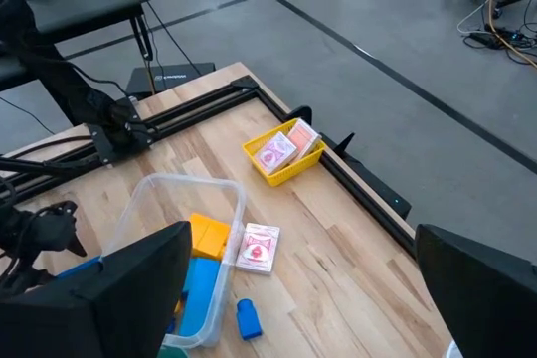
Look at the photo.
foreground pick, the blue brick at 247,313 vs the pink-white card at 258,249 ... the blue brick
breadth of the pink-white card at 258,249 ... 64 millimetres
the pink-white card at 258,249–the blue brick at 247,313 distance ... 121 millimetres
